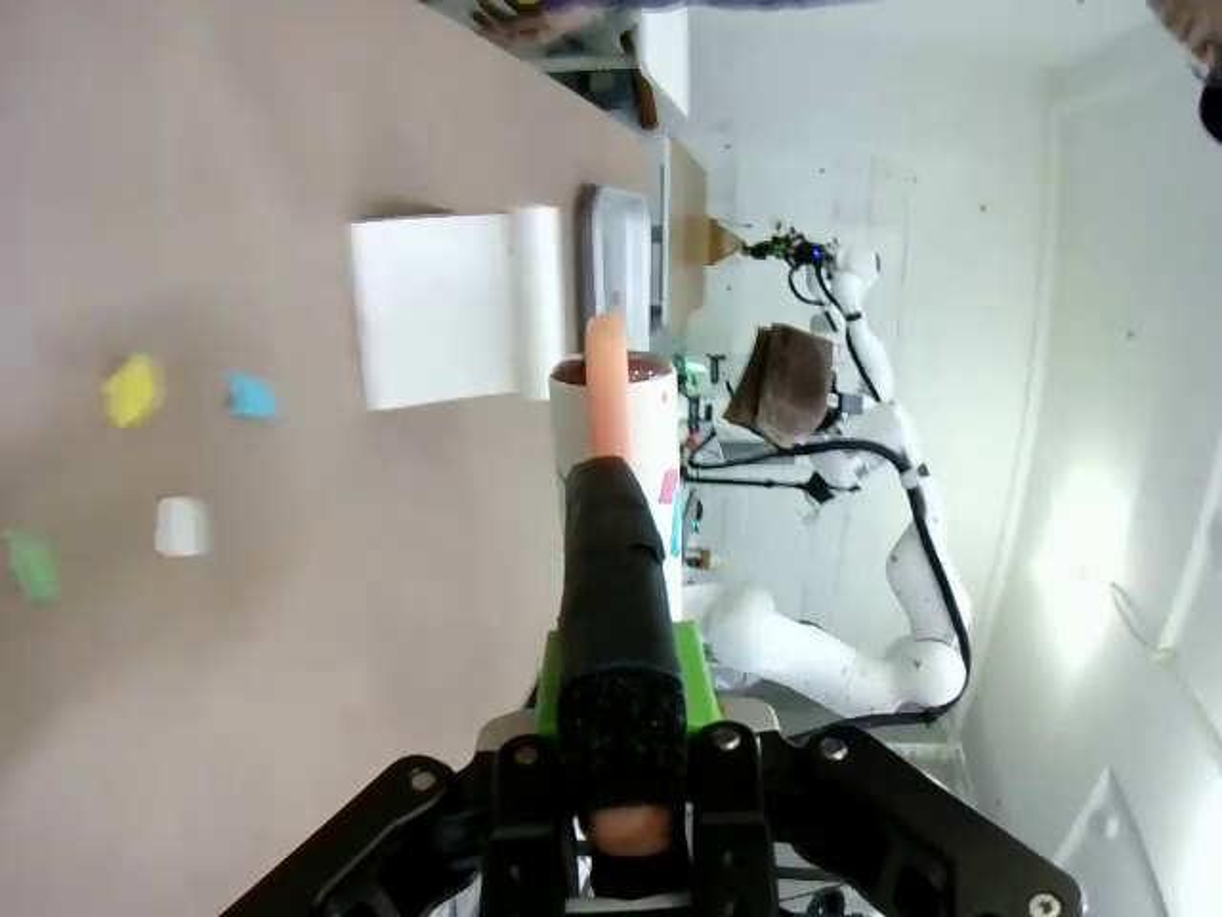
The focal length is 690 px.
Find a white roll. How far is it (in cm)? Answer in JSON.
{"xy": [537, 239], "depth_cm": 35.2}
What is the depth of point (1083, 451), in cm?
295.6
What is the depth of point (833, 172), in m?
3.539
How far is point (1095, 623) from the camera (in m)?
2.668
